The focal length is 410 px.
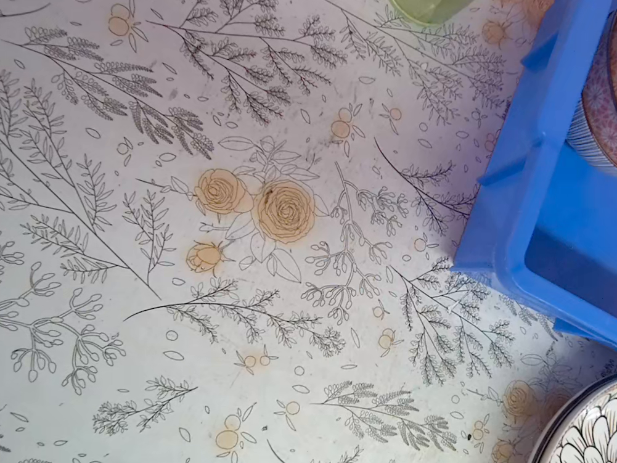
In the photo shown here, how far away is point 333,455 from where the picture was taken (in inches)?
10.79

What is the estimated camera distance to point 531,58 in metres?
0.288

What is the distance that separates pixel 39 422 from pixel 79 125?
6.19 inches

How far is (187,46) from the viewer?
0.289 m

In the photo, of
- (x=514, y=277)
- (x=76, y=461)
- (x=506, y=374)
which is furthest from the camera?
(x=506, y=374)

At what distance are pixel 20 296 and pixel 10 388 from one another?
0.046 m

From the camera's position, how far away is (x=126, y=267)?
0.274m

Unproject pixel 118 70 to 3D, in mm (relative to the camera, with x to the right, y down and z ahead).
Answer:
(-106, -87, 284)

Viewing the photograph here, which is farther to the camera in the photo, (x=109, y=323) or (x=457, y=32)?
(x=457, y=32)

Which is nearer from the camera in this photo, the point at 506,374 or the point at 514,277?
the point at 514,277

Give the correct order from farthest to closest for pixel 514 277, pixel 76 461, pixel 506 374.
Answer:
1. pixel 506 374
2. pixel 76 461
3. pixel 514 277

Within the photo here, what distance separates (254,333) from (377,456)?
0.117 m

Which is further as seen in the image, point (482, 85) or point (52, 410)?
point (482, 85)

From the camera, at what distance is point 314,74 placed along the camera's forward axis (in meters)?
0.296

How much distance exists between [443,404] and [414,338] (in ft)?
0.169

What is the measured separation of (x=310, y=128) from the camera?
29.2 cm

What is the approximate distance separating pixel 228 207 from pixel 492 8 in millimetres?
248

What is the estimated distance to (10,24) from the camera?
0.281m

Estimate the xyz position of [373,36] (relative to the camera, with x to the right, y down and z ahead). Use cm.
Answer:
(4.9, -12.9, 30.3)

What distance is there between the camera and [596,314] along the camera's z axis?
0.197 meters

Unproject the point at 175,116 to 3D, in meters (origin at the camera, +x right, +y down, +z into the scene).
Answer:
(-0.076, -0.064, 0.285)

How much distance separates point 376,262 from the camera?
0.288 metres

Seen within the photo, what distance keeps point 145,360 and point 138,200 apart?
8.9cm
